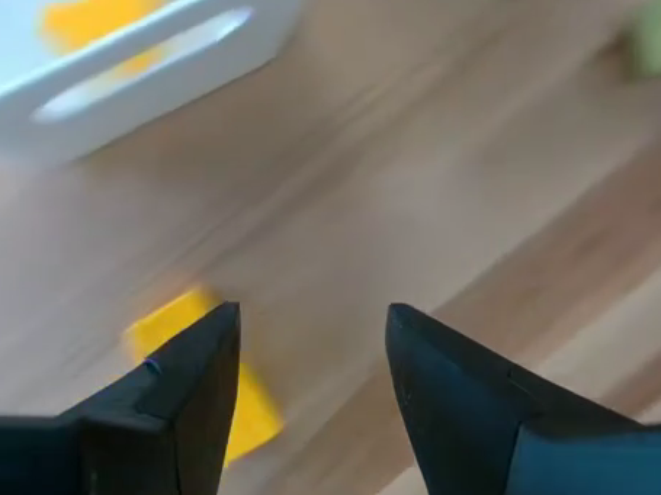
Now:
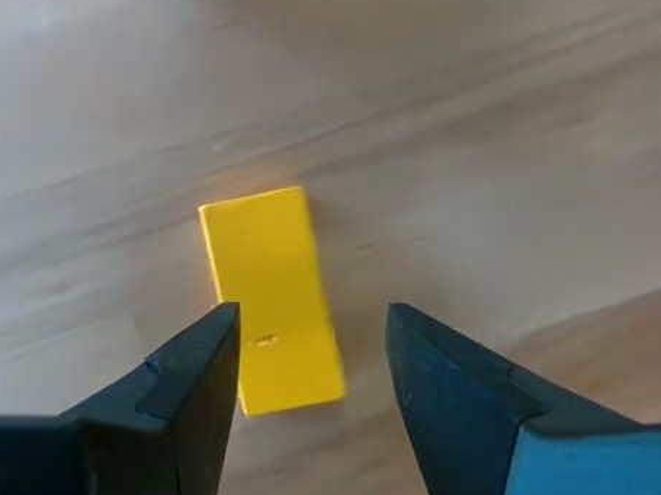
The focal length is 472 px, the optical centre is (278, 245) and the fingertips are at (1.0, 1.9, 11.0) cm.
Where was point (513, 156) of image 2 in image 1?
[359, 199]
